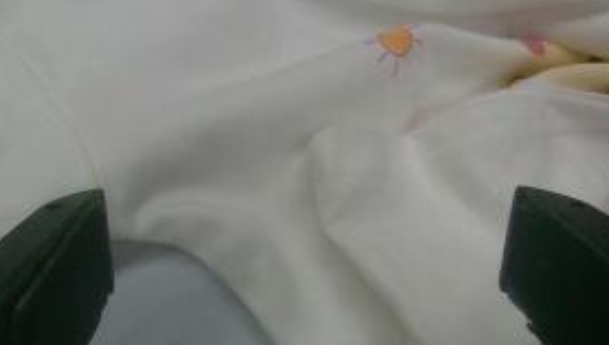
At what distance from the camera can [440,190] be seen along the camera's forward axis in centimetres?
18.2

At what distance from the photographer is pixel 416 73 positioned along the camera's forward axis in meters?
0.191

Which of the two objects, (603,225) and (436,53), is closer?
(603,225)

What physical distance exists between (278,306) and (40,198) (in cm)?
8.3

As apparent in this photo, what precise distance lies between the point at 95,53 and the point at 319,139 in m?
0.094

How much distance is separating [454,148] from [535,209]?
103 millimetres

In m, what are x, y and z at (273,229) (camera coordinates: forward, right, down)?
(0.160, -0.011, 0.019)

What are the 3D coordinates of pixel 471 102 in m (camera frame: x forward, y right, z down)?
(0.202, 0.067, -0.029)

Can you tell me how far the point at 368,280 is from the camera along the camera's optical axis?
156mm

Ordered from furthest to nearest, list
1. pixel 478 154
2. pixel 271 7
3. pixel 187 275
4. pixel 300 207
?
pixel 271 7 > pixel 478 154 > pixel 300 207 > pixel 187 275

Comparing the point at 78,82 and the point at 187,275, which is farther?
the point at 78,82

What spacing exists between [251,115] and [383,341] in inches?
3.36

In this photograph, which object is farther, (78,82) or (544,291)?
(78,82)

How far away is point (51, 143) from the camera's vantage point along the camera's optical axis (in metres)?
0.157

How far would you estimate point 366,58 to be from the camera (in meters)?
0.178

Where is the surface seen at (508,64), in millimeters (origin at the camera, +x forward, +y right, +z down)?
(215, 88, -46)

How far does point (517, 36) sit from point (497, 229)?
4.13 inches

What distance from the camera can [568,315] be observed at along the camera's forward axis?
8.1 centimetres

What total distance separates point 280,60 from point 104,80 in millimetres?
71

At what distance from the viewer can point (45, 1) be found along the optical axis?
190mm

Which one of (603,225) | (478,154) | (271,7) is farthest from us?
(271,7)

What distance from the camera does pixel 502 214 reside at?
18.0cm

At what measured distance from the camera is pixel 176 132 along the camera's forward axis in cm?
15.4
